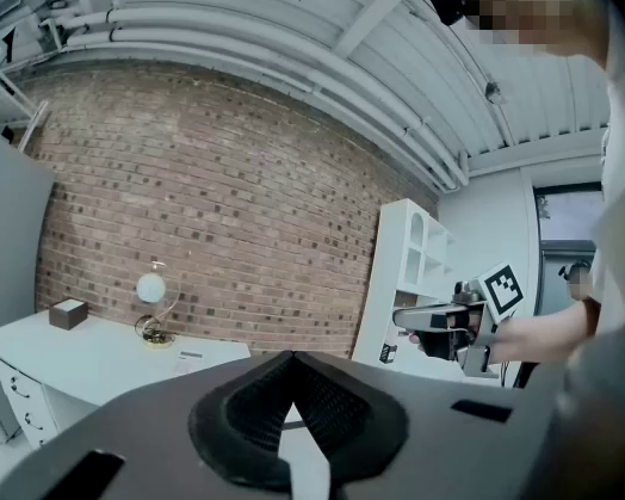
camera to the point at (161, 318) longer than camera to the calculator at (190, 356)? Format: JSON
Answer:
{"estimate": true}
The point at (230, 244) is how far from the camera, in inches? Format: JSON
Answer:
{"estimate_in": 37.8}
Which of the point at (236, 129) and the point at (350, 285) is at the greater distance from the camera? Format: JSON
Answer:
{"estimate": "point at (350, 285)"}
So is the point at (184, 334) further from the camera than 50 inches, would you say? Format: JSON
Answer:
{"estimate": false}
